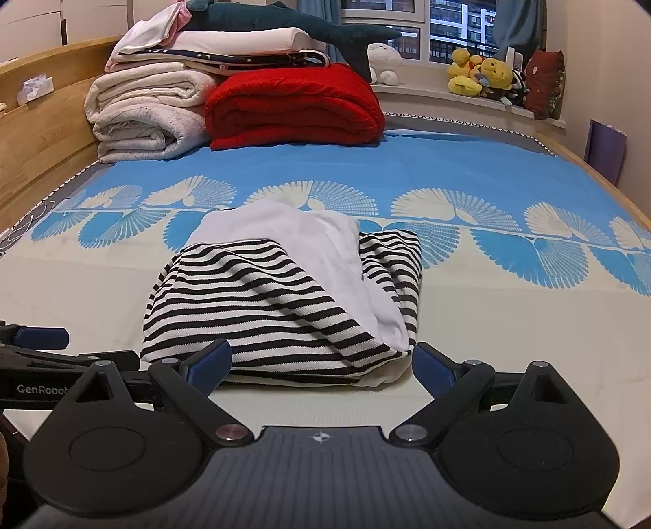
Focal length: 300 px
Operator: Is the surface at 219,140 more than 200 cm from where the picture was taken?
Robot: No.
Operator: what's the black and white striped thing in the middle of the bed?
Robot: a folded piece of fabric or clothing
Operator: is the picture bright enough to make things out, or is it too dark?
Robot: bright enough, well lit
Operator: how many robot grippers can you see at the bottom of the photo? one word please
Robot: two
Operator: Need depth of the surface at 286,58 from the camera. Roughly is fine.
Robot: 83 cm.
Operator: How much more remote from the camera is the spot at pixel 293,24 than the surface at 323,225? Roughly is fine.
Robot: 39 cm.
